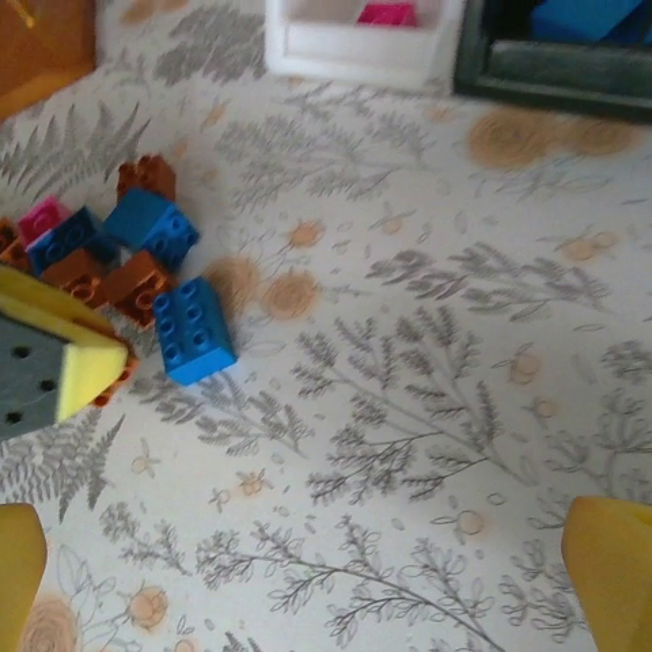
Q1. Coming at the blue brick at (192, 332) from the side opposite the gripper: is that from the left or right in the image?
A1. left

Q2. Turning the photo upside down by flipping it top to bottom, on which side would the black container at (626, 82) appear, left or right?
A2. right

